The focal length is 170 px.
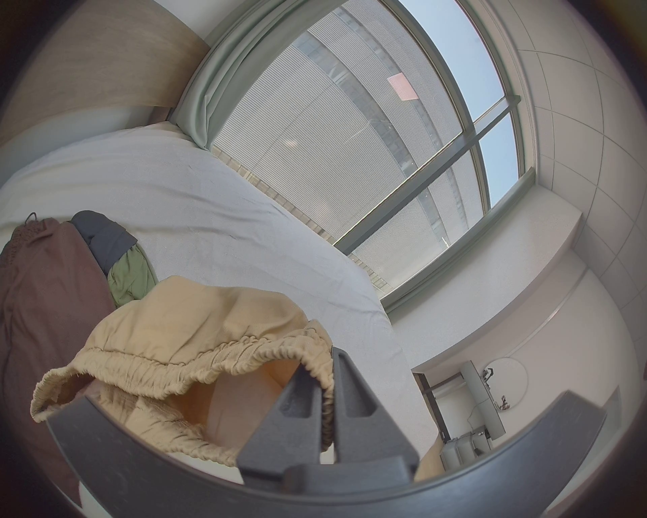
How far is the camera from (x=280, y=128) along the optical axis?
0.954 metres

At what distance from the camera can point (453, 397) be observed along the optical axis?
1528 millimetres

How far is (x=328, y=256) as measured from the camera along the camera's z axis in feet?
3.856

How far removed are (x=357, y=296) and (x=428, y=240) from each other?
1175 mm

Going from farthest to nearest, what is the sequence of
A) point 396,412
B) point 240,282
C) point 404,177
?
point 404,177 → point 396,412 → point 240,282

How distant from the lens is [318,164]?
115.5 centimetres

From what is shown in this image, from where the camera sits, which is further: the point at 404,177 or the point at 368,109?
the point at 404,177

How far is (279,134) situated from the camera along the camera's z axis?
3.207 ft

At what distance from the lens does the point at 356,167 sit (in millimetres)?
1219

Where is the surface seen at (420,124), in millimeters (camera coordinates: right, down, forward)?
(769, -1059, 1046)

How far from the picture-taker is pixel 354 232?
152.6cm

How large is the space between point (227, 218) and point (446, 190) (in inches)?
69.96

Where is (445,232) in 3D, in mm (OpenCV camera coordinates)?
(1352, -294, 1678)

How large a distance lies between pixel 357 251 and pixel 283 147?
1.059 m

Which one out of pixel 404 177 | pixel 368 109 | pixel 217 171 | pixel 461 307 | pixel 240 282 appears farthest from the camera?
pixel 461 307

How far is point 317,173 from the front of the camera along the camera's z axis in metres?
1.195

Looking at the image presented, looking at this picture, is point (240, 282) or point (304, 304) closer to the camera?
point (240, 282)

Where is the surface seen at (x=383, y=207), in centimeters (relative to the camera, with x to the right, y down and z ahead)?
(51.3, -43.9, 140.1)

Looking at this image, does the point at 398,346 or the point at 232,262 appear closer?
the point at 232,262

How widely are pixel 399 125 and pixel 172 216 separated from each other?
4.850ft

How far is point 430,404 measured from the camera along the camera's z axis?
161.5cm

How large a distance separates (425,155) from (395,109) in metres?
0.479

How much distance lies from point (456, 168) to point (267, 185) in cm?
165.9
